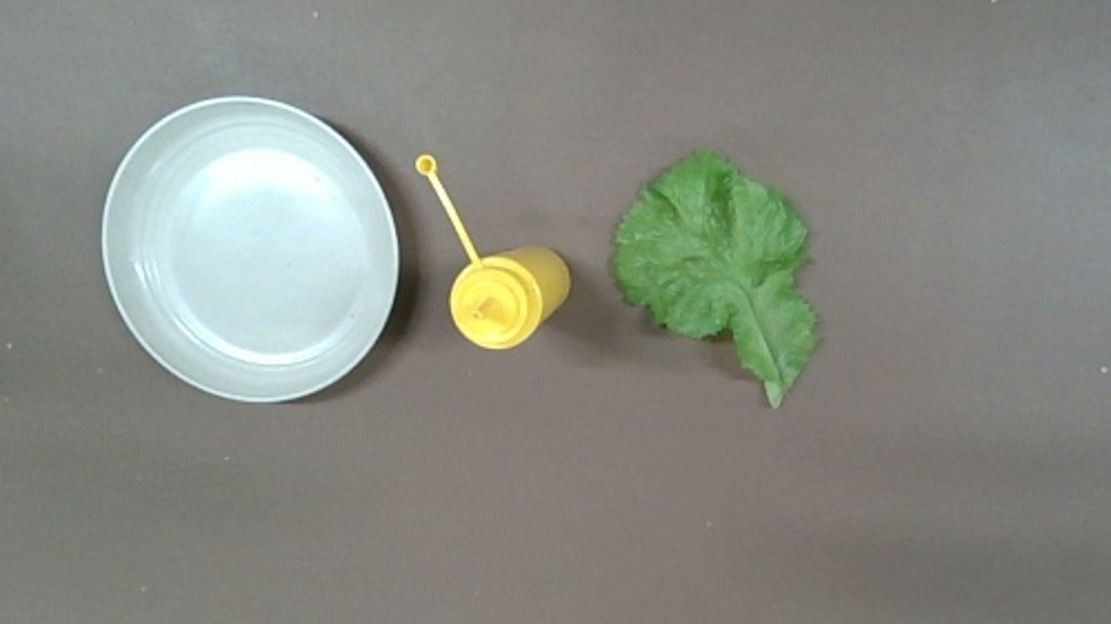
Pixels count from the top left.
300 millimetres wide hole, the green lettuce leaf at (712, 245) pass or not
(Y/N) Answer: Y
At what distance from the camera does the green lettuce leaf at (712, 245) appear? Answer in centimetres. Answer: 55.6 centimetres from the camera.
